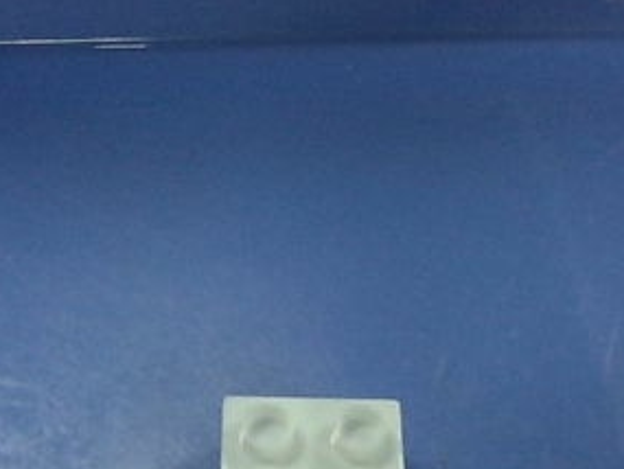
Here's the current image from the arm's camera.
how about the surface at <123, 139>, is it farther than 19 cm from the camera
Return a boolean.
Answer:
True
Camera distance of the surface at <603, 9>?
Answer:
26.7 cm.
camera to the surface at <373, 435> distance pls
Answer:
17.6 cm.
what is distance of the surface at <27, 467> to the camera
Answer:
19.0 cm.
